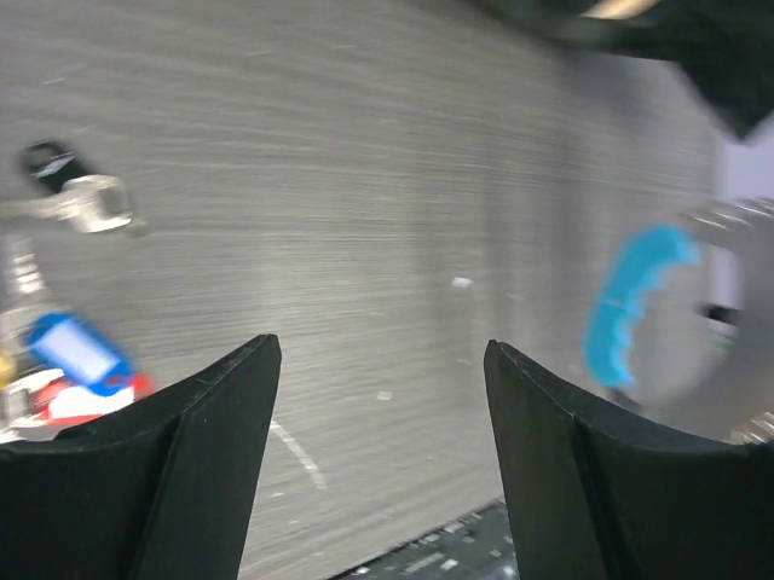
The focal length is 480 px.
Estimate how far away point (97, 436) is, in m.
0.07
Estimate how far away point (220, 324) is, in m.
0.26
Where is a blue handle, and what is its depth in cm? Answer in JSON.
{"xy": [659, 248], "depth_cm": 26.9}
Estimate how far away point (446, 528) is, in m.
0.37
